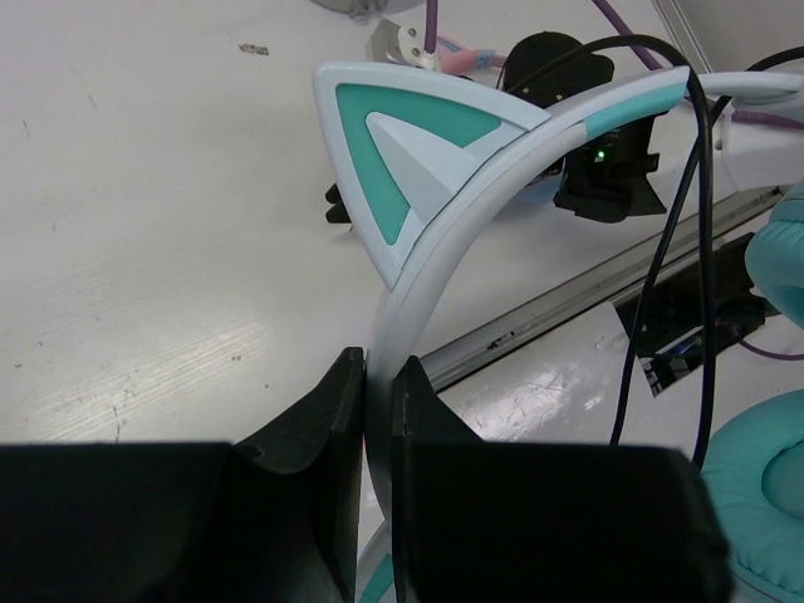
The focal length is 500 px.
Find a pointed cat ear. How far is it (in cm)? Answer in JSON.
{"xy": [408, 132], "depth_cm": 10.6}
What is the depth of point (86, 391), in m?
0.45
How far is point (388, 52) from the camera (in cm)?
31.9
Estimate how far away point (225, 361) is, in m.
0.48
